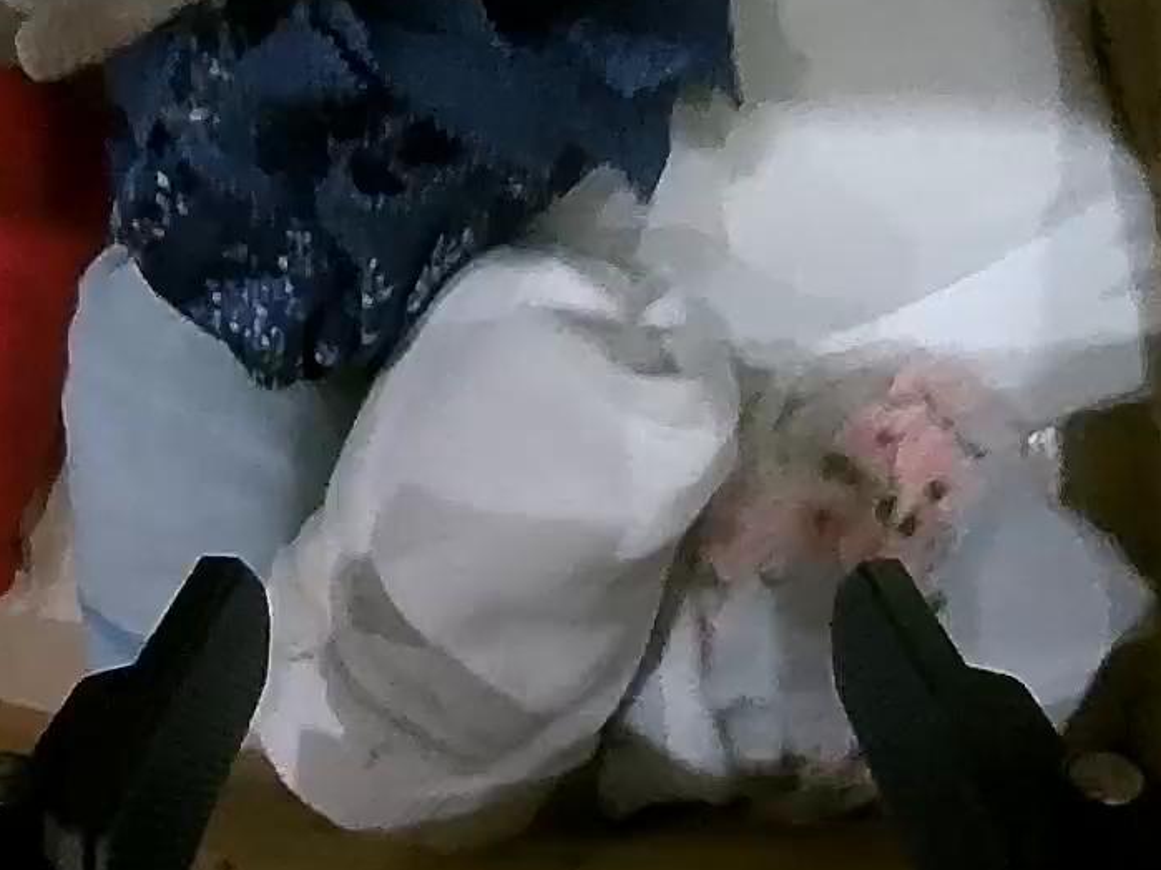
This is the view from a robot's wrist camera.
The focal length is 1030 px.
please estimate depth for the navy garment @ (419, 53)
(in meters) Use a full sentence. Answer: The navy garment @ (419, 53) is at a depth of 0.113 meters.
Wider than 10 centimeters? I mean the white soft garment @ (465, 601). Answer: No
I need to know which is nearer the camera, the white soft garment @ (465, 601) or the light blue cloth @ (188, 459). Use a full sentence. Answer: Weighing the white soft garment @ (465, 601) against the light blue cloth @ (188, 459) for camera distance, the nearer is the white soft garment.
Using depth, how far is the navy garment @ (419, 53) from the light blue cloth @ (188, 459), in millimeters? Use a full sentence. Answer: The segment joining the navy garment @ (419, 53) and the light blue cloth @ (188, 459) has a length of 91 millimeters.
